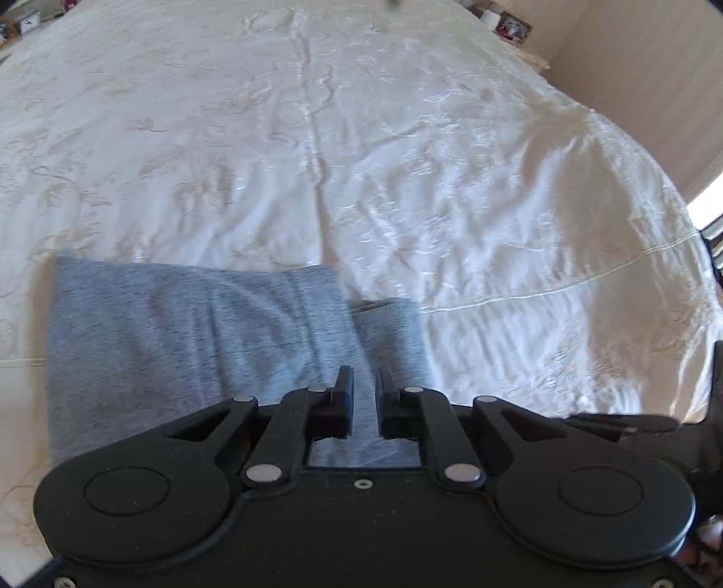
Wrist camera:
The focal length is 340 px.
Q: How far back from the lens is the spot at pixel (168, 432)? A rough figure will do.
A: ~3 inches.
Q: Estimate depth: the spot at pixel (427, 35). A rough figure will do.
A: ~28 inches.
Q: Estimate the camera's range to the spot at pixel (233, 154). A rough figure will do.
A: ~14 inches.
Q: From the camera, how far is the spot at pixel (553, 313)? A rough figure will do.
A: ~16 inches.
